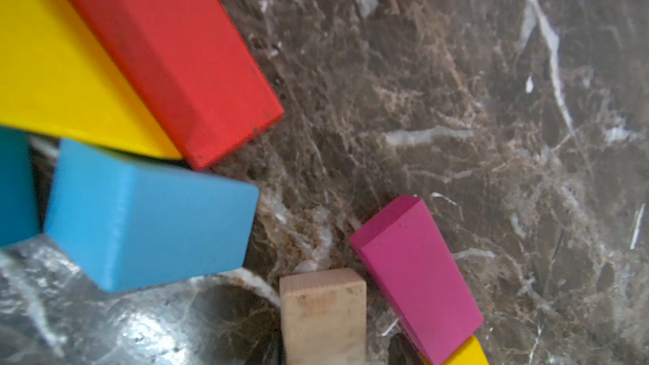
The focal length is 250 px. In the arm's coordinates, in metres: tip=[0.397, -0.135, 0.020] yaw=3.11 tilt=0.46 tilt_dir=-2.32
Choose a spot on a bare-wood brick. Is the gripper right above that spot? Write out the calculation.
Bare-wood brick: at (324, 347)
Going straight down, the gripper lands at: (332, 347)
Error right in the image ≈ -0.005 m
Error up in the image ≈ 0.006 m
Image right, in the arm's axes = (cos(yaw), sin(yaw)) = (cos(3.11), sin(3.11)) = (-1.000, 0.032)
Image up, in the arm's axes = (-sin(yaw), cos(yaw)) = (-0.032, -1.000)
Move = error right × image right + error up × image up = -0.005 × (-1.000, 0.032) + 0.006 × (-0.032, -1.000) = (0.005, -0.006) m
Target = tip + move = (0.397, -0.135) + (0.005, -0.006) = (0.402, -0.141) m
Length of the move = √(0.005² + (-0.006)²) = 0.008 m
Lined up (within 0.02 m)? 0.008 < 0.02, so yes
